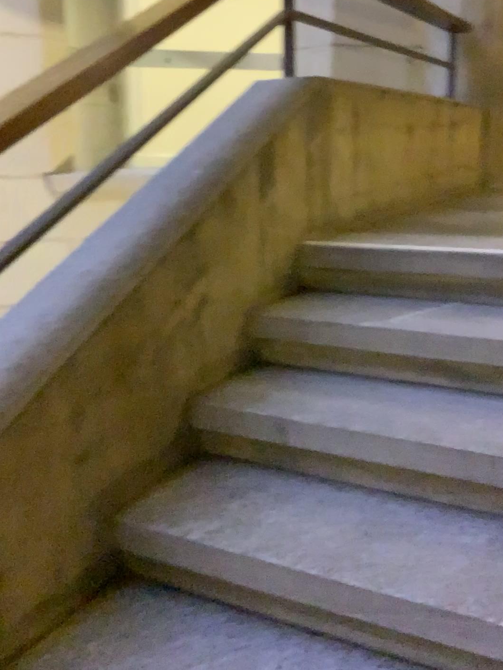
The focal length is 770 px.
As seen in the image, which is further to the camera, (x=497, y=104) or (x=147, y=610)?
(x=497, y=104)

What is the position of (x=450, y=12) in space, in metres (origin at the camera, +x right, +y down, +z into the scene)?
(1.13, -1.82, 4.21)

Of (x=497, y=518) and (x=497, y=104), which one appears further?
(x=497, y=104)

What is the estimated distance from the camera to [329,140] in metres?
2.51

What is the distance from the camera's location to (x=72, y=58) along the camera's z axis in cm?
163

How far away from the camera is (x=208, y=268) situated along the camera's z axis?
194 cm

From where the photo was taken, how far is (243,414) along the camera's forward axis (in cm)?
185

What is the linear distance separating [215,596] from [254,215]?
1007 millimetres

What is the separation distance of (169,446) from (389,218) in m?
1.61

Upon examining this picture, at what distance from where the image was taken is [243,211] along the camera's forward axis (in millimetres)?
2063

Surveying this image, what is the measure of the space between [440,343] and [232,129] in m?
0.88

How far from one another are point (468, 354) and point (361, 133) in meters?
1.20

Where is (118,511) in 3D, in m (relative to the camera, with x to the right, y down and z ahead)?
(-0.28, 0.37, 1.66)

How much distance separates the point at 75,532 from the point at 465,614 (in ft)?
2.49

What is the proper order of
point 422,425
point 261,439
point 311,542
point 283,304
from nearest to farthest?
1. point 311,542
2. point 422,425
3. point 261,439
4. point 283,304

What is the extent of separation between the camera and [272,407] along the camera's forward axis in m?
1.84

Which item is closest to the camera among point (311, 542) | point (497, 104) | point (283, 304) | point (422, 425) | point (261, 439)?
point (311, 542)

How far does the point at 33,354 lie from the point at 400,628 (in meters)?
0.86

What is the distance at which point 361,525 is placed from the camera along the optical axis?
157 centimetres

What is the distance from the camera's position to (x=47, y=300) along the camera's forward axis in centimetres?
168

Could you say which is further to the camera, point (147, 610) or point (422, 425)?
point (422, 425)

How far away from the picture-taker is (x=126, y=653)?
1.44 m

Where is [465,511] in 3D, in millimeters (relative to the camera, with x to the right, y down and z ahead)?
(444, 365, 1622)
